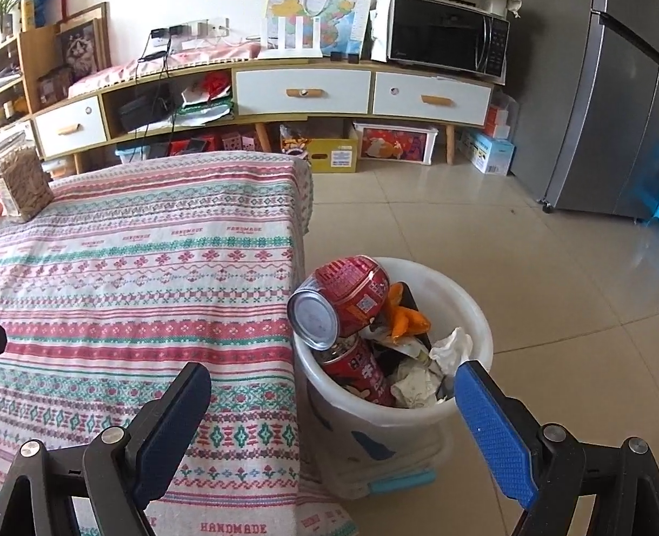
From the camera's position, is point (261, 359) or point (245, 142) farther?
point (245, 142)

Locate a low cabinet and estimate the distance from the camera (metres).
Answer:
(305,94), 1.038 metres

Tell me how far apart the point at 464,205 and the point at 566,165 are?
0.431 m

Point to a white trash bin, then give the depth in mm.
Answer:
(385,417), 222 mm

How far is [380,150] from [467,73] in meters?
0.477

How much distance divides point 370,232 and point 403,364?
2.102 ft

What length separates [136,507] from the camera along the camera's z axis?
0.149ft

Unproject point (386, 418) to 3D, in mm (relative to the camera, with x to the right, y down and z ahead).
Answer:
(41, 109, 222)

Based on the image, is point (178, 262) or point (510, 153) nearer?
point (178, 262)

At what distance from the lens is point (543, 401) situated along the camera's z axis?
530 mm

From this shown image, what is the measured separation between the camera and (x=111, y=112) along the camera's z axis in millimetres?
976

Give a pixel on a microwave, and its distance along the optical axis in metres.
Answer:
(445, 35), 0.883 metres

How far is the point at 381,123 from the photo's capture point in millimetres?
1190

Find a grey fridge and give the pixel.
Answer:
(629, 73)

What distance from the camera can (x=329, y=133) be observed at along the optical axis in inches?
49.14

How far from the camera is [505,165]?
1.256 meters

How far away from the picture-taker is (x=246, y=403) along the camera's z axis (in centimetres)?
22.1

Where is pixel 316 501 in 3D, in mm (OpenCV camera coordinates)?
(-12, 203, 238)

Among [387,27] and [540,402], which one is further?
[387,27]

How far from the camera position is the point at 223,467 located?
183 mm

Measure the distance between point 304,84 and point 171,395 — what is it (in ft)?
3.769
